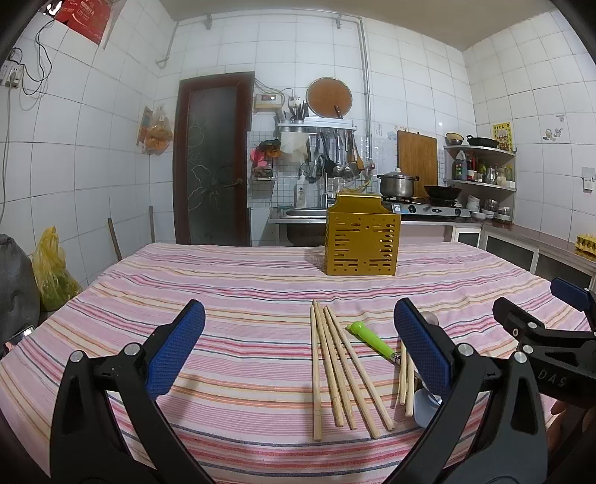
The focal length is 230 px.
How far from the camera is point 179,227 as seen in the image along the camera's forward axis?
68.49 inches

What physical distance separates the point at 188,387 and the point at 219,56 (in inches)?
85.88

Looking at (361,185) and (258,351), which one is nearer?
(258,351)

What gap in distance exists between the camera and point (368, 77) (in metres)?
1.552

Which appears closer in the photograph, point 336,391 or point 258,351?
point 336,391

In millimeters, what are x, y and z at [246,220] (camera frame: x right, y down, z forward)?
(-404, -132, 1762)

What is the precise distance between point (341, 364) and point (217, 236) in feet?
5.682

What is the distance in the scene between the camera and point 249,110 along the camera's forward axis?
1.568 metres

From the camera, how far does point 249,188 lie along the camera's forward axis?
171.0cm

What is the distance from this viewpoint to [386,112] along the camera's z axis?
64.59 inches

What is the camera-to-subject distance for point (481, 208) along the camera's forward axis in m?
1.693

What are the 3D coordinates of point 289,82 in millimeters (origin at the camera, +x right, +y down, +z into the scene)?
(-70, -1236, 1541)

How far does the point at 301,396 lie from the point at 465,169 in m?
2.194

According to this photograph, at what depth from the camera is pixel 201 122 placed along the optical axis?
157.6cm

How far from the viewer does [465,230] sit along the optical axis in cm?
130.7

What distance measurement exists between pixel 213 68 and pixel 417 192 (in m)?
2.044

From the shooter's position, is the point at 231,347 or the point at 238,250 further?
the point at 238,250
